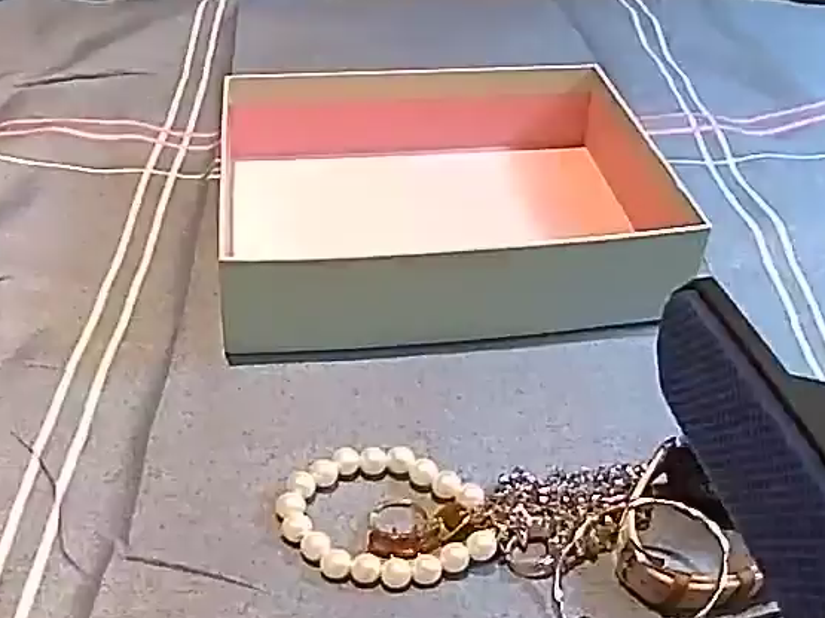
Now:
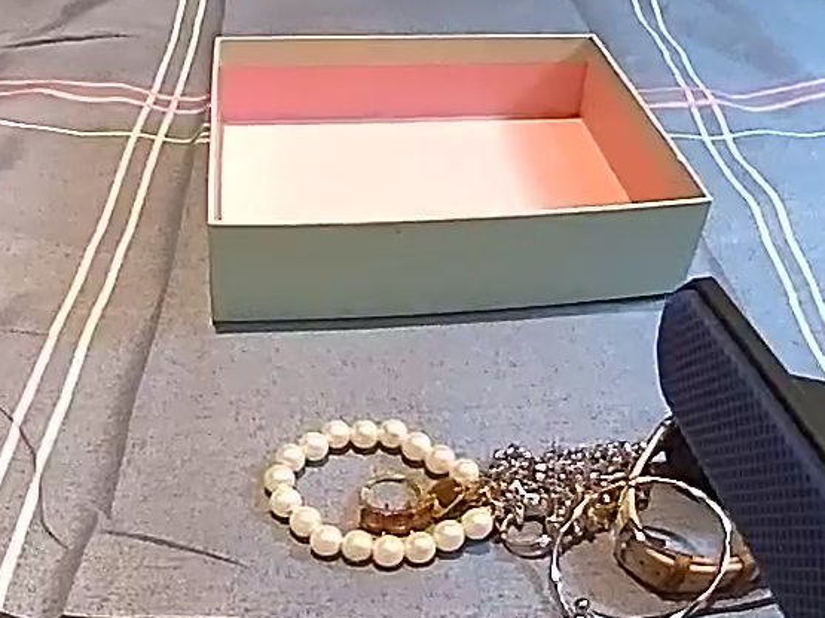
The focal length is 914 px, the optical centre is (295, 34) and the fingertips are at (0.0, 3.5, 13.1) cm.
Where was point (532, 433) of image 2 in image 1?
[537, 457]
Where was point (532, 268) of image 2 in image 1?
[538, 296]
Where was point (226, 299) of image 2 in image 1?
[239, 332]
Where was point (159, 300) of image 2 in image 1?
[173, 335]
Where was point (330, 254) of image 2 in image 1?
[340, 287]
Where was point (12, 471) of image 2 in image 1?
[32, 500]
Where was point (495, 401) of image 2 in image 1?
[502, 428]
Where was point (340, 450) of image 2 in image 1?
[349, 476]
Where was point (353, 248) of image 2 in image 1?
[361, 280]
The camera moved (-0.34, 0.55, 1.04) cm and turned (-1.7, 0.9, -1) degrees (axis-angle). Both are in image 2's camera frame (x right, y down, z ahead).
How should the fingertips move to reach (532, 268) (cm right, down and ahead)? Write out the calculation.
Match in image 1: (538, 296)
Lens distortion: large, but it has little effect on this depth
Without the rotation = (538, 296) rotated by (1.7, -0.9, 1) degrees = (516, 270)
Shift in x = 516 - 532 = -16 px
Pixels from centre = 516 - 295 = 221 px
Depth = (focal length * move right - pixels from centre * move ahead) / shift = (914 * (-0.34) - 221 * 1.04) / (-16) = (-310.76 - 229.84) / (-16) = -540.6 / (-16) = 33.8 cm
Right of the camera: about 9.2 cm
Down from the camera: about 9.1 cm
Offset = (right, down, depth) - fingertips = (9.2, 9.1, 33.8) - (0.0, 3.5, 13.1) = (9.2, 5.6, 20.7) cm
Between the fingers? no
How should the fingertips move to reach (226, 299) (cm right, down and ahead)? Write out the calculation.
Match in image 1: (239, 332)
Lens distortion: small
Without the rotation = (239, 332) rotated by (1.7, -0.9, 1) degrees = (220, 301)
Shift in x = 220 - 226 = -6 px, too small to triangulate
Estimated depth: about 33.9 cm
Right of the camera: about -2.6 cm
Down from the camera: about 10.1 cm
Offset = (right, down, depth) - fingertips = (-2.6, 10.1, 33.9) - (0.0, 3.5, 13.1) = (-2.6, 6.6, 20.8) cm
Between the fingers? no
